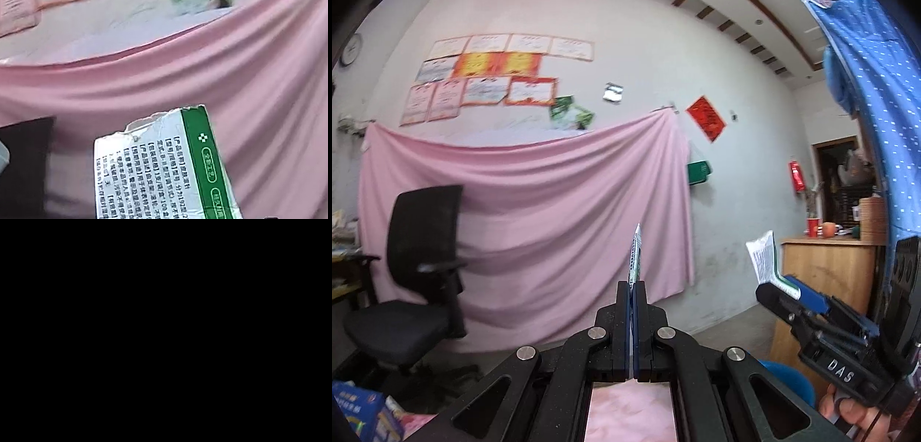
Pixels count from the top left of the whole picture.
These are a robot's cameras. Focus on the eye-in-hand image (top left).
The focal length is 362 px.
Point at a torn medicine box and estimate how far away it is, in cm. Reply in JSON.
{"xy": [177, 211], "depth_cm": 12.1}
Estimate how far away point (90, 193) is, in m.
1.096
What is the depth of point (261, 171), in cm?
105.1
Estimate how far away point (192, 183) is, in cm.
12.5
